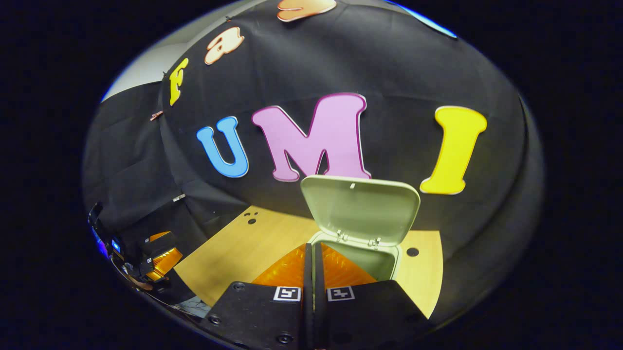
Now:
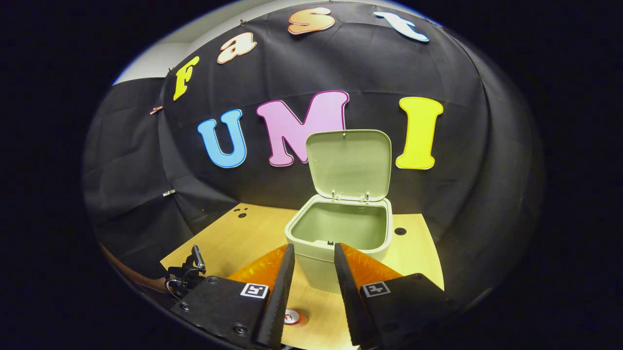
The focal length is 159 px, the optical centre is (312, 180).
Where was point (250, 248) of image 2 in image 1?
[258, 262]
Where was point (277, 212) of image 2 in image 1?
[287, 221]
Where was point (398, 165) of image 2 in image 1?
[422, 189]
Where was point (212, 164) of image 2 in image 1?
[216, 172]
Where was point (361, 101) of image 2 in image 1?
[384, 108]
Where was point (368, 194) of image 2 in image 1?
[379, 240]
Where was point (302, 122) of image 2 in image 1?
[306, 135]
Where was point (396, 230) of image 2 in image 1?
[408, 251]
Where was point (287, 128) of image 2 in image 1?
[289, 140]
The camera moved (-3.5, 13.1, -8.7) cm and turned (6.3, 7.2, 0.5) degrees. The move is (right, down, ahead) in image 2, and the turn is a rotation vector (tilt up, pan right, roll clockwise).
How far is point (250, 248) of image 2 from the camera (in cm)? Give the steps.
Match in image 1: (258, 262)
Lens distortion: too large to triangulate
Estimated depth ~ 56.3 cm
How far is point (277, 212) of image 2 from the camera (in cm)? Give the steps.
Match in image 1: (287, 221)
Lens distortion: too large to triangulate
Estimated depth ~ 84.9 cm
